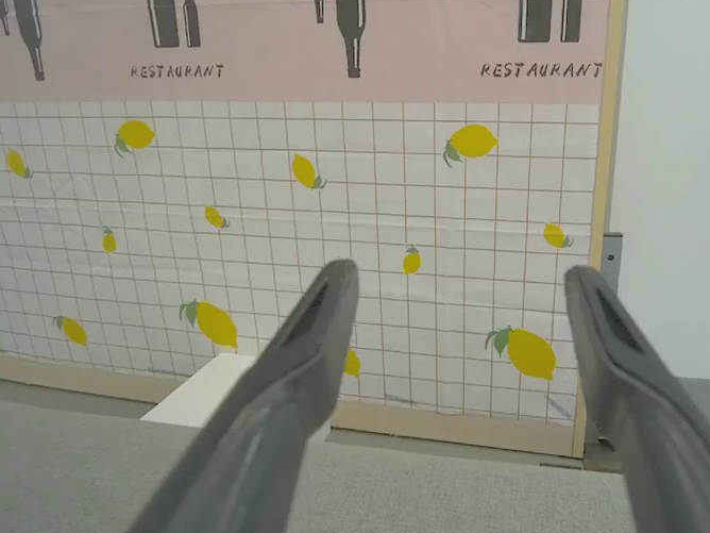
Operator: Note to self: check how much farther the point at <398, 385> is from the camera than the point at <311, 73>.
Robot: Approximately 13.3 centimetres.
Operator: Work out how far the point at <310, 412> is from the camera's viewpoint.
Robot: Looks like 8.7 centimetres.
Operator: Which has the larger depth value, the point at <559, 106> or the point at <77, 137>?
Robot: The point at <77, 137> sits farther back.
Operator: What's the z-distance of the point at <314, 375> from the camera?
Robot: 8.7 centimetres.
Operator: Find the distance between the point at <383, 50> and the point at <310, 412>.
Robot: My estimate is 77.0 centimetres.
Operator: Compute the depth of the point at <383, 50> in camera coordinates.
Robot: The depth is 77.2 centimetres.
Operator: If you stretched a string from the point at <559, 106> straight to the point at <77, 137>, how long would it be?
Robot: It's about 83.4 centimetres.
